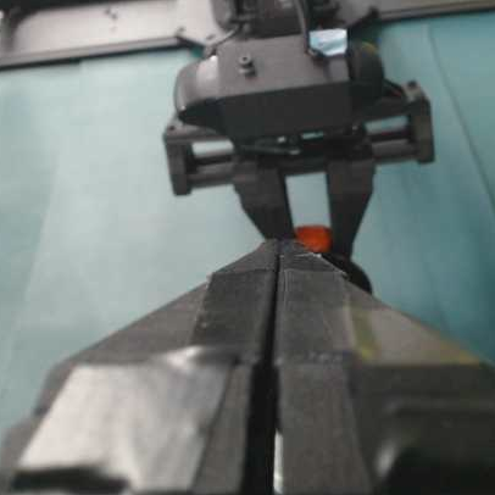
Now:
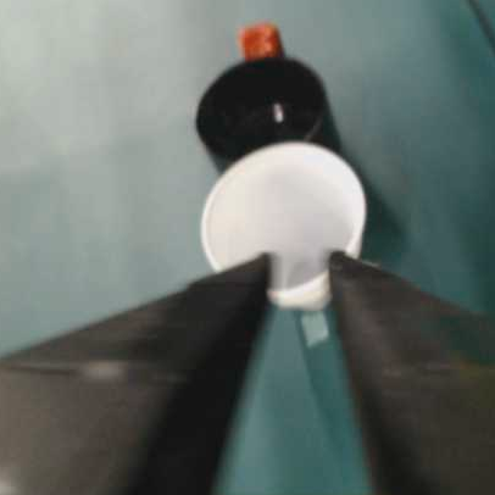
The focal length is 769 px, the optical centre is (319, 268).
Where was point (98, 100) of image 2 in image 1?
[146, 274]
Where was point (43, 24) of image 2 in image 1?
[111, 202]
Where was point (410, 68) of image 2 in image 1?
[448, 295]
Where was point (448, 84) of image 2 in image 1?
[483, 315]
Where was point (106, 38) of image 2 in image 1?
[167, 223]
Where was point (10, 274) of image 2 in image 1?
[19, 418]
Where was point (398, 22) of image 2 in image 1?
[441, 254]
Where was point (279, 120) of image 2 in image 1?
hidden
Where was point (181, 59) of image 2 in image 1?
[232, 252]
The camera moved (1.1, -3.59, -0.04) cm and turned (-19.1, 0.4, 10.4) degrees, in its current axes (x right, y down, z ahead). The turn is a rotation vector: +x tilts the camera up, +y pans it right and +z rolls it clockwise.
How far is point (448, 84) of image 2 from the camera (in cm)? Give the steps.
In image 1: (483, 315)
Lens distortion: small
With the camera's turn undone = (483, 315) rotated by (19.1, -0.4, -10.4) degrees = (466, 23)
Parallax in y = 23 - 84 = -61 px
Pixels from centre = 23 - 268 = -245 px
Depth = (focal length * move down - pixels from centre * move ahead) / parallax = (769 * (-3.59) - (-245) * (-0.04)) / (-61) = (-2760.71 - 9.8) / (-61) = -2770.51 / (-61) = 45.4 cm
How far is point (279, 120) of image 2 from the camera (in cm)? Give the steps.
In image 1: hidden, so can't triangulate
Estimated depth ≈ 44.9 cm
